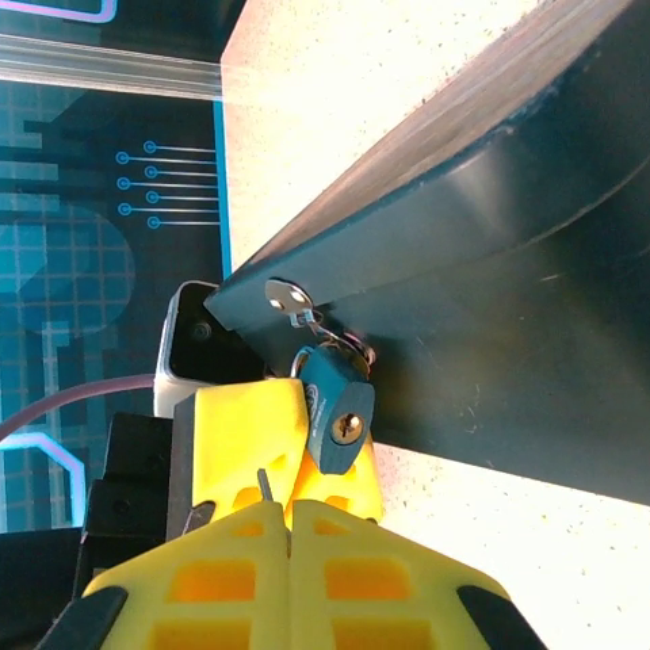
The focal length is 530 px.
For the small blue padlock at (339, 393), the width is 0.6 inches.
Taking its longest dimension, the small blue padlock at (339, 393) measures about 1.2 inches.
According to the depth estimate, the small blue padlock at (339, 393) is 4.8 inches from the camera.
